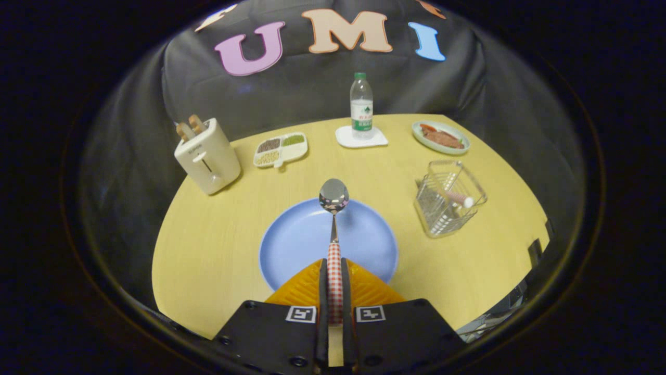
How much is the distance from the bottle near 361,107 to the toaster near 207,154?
40.4 centimetres.

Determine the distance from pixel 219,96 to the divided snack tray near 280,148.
48.1 centimetres.

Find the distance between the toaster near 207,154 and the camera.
29.5 centimetres.

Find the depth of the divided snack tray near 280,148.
45.7 centimetres.

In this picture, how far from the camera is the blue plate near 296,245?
26.0 centimetres.

